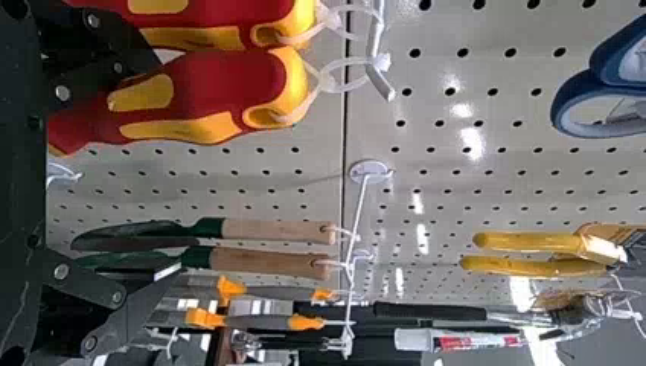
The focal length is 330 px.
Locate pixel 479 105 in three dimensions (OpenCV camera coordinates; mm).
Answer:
(110, -54, 233)

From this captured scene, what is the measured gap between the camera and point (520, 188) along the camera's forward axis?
12.20 inches

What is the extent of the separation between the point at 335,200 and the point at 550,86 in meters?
0.20

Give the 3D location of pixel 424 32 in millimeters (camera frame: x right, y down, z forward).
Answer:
(59, -87, 190)

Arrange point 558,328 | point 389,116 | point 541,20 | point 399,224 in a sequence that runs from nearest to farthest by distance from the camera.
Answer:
point 541,20, point 389,116, point 399,224, point 558,328

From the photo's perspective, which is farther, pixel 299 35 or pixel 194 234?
pixel 194 234

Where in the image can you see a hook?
(377,75)

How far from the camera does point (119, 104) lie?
0.10m

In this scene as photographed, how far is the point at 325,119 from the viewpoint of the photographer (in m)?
0.25

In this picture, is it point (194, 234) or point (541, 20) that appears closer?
point (541, 20)

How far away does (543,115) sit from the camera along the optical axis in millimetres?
238

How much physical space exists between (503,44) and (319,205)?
8.32 inches

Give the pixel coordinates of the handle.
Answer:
(206, 95)

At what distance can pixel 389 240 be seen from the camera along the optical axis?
40.1cm

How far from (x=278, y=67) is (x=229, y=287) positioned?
1.236 ft

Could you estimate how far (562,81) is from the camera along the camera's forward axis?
21.4 cm

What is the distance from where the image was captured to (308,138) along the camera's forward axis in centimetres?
26.2

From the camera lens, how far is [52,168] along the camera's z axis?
0.29 m

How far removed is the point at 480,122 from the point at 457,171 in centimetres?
5.9
